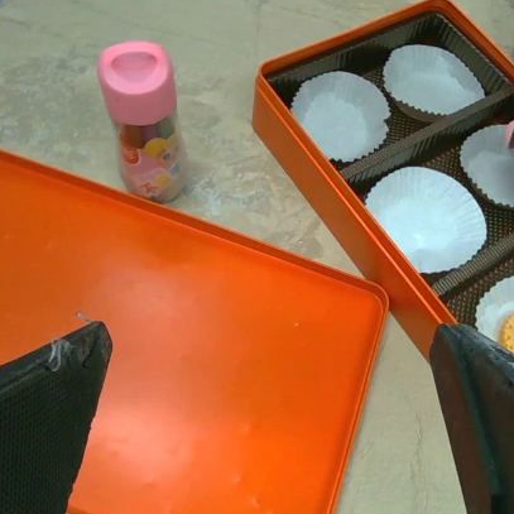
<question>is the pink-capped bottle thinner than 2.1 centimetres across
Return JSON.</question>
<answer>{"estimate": false}</answer>
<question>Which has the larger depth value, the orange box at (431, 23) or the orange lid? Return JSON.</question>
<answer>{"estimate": "orange box"}</answer>
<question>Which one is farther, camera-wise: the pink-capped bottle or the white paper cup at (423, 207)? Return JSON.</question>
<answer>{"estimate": "white paper cup"}</answer>
